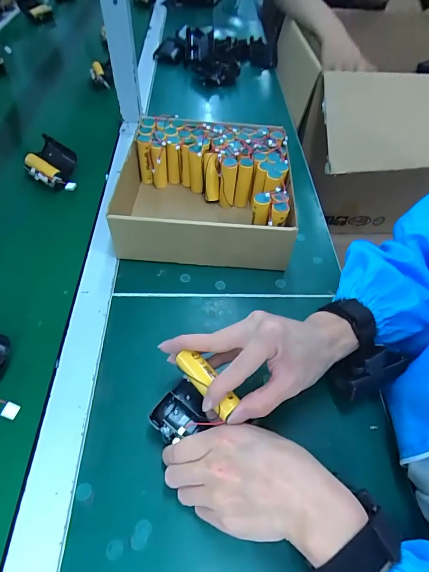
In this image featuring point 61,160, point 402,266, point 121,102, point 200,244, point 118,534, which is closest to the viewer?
point 118,534

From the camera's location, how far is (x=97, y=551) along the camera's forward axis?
0.896 ft

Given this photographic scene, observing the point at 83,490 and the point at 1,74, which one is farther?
the point at 1,74

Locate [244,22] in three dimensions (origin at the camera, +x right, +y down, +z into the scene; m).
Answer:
(0.098, -0.862, 1.131)

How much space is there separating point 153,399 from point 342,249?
28.14 inches

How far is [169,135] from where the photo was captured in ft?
1.71

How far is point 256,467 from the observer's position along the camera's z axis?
0.839 ft

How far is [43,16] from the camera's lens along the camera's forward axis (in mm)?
1073

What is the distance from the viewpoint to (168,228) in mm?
409

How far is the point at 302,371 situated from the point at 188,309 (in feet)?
0.59

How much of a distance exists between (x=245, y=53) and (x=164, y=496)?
100.8 cm

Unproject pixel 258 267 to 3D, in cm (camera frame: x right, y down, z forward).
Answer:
(5.8, -2.4, 46.0)

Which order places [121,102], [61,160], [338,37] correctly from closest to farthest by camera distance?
[61,160] → [121,102] → [338,37]

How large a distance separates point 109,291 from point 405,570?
0.37 metres

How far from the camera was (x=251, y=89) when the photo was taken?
0.83m

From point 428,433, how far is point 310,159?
61.2 centimetres

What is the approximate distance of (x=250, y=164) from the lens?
489 millimetres

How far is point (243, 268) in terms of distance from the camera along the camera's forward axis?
0.46 m

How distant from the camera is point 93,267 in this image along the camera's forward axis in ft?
1.45

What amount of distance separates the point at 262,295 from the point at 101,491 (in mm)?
267

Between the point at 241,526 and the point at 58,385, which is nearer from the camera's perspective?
the point at 241,526

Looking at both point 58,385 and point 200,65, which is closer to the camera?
point 58,385

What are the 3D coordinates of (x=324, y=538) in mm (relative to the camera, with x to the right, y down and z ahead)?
(73, 168, 229)
